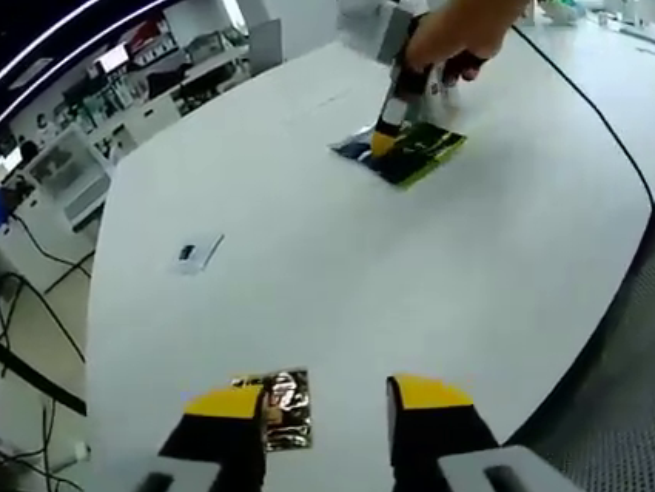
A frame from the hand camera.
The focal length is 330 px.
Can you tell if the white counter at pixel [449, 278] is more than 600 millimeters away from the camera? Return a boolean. False
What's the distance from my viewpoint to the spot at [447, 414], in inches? About 3.4 inches.
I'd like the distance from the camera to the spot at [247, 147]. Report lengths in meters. About 0.554 meters.
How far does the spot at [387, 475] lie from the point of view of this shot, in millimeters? About 158 millimeters.
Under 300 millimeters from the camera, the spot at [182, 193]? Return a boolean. False
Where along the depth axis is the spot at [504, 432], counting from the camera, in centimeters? About 15.1 centimeters.
